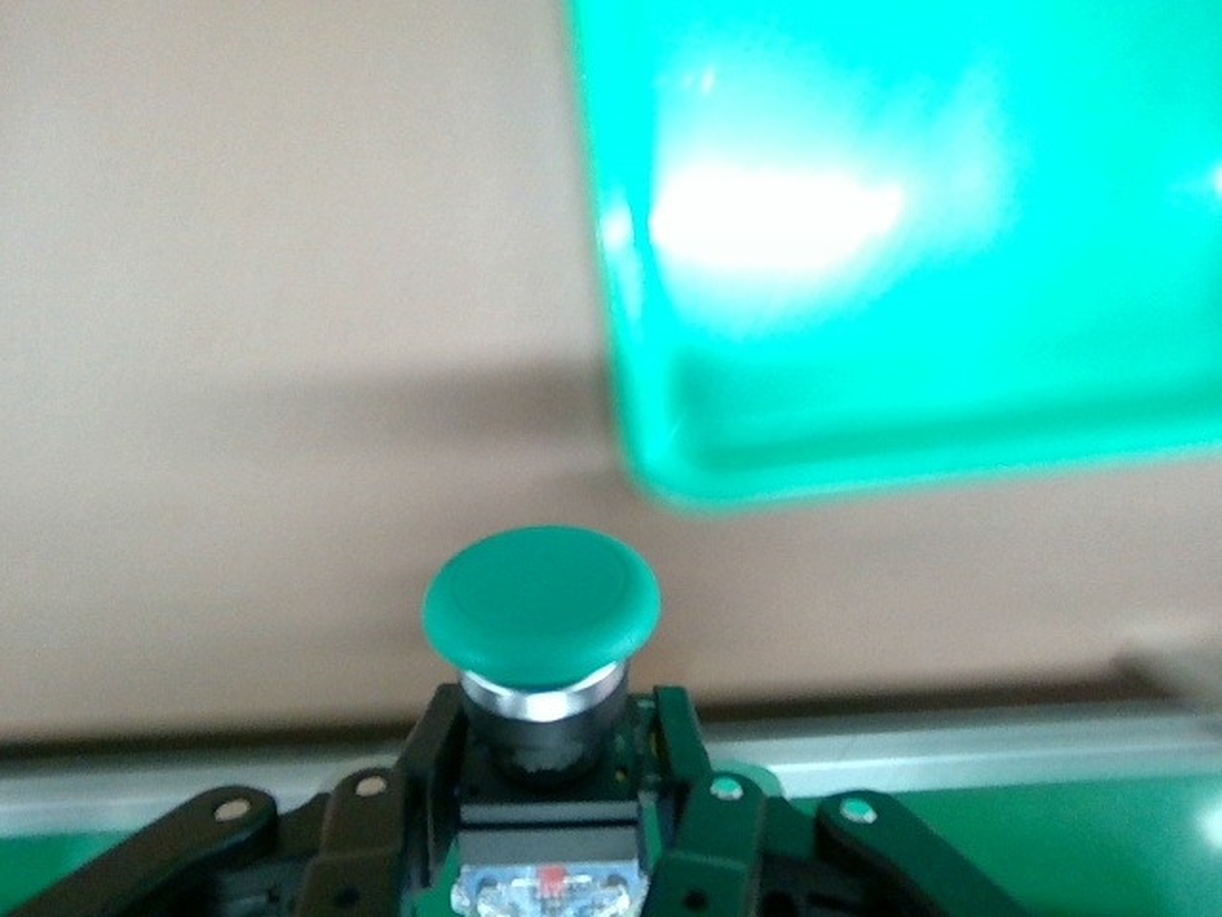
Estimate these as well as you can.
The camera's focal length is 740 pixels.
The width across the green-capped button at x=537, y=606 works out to 1.6 inches.
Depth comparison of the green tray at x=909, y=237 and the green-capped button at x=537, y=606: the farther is the green tray.
